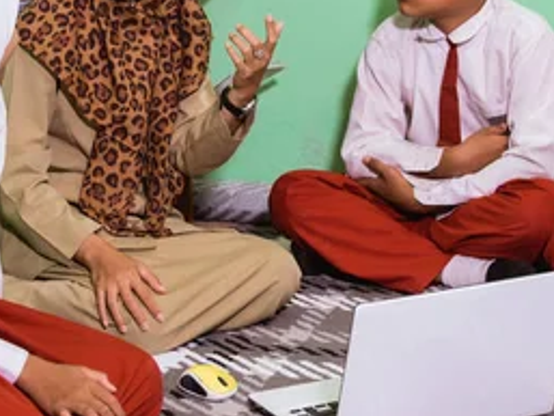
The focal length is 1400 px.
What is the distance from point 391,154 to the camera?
2.81 meters

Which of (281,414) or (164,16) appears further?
(164,16)

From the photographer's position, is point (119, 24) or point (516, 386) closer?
point (516, 386)

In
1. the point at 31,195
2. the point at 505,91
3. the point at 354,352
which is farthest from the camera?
the point at 505,91

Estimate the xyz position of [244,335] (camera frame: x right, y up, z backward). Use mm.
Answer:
(-55, -216, -2403)

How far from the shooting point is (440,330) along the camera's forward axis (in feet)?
6.02

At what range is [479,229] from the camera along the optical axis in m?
2.65

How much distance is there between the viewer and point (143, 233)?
247 centimetres

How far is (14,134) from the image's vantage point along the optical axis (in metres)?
2.31

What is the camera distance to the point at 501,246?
2.66m

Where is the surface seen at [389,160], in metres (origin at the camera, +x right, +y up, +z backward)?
(0.22, 0.10, -2.81)

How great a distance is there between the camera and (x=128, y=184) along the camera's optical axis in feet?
7.97

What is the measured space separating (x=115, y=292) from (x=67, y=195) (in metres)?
0.27

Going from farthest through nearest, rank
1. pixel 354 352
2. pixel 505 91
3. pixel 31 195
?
pixel 505 91 > pixel 31 195 > pixel 354 352

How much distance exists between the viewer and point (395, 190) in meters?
2.74

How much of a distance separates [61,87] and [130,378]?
647mm

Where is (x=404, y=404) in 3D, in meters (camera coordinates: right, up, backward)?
(0.17, -0.26, -1.88)

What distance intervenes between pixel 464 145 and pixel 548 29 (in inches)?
11.5

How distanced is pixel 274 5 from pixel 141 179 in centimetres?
78

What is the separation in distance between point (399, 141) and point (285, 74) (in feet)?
1.42

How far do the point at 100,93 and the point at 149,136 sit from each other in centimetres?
14

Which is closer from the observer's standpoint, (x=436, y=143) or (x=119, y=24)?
(x=119, y=24)

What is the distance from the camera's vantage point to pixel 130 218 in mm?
2485
